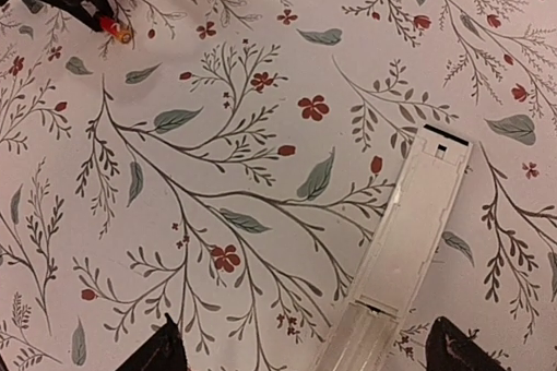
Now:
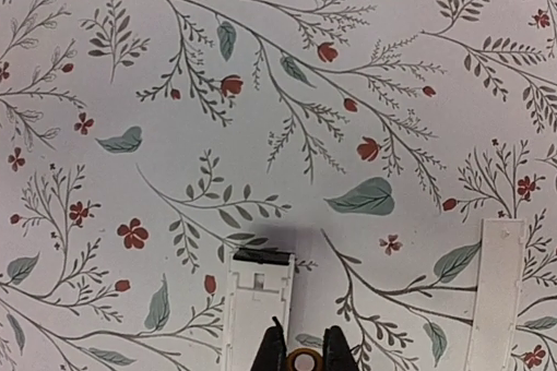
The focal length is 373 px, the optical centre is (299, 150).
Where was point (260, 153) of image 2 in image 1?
[439, 72]
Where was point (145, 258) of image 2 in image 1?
[320, 129]
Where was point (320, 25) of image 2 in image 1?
[489, 3]
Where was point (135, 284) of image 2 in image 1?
[301, 151]
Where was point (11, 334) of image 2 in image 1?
[126, 183]
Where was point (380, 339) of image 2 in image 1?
[512, 256]
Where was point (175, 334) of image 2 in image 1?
[326, 207]
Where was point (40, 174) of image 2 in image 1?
[230, 44]
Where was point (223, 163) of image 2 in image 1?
[408, 71]
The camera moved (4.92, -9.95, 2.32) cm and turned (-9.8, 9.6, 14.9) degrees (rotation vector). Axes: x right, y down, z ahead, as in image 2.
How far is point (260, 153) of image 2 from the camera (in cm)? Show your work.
In image 1: (439, 72)
Lens distortion: too large to triangulate
Depth by eye ~ 18.4 cm
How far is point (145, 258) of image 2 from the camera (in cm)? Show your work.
In image 1: (320, 129)
Lens distortion: too large to triangulate
Depth by eye ~ 17.6 cm
